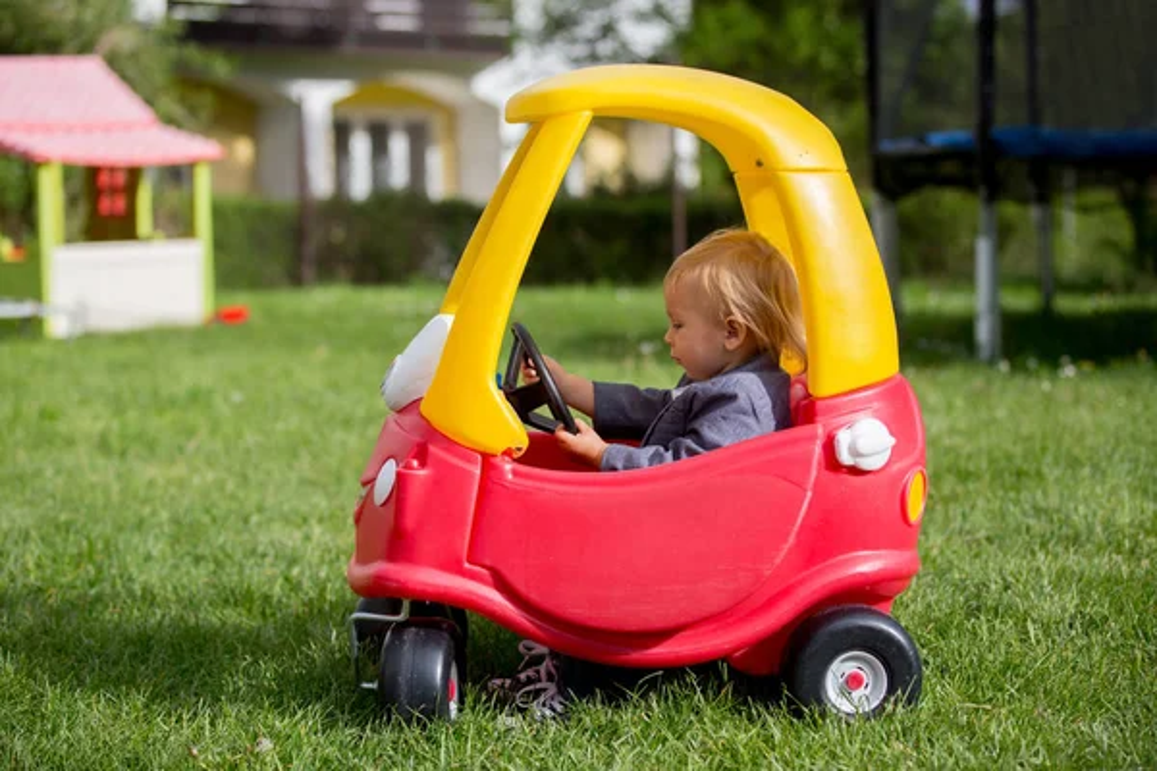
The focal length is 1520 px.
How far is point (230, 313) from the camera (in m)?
11.465
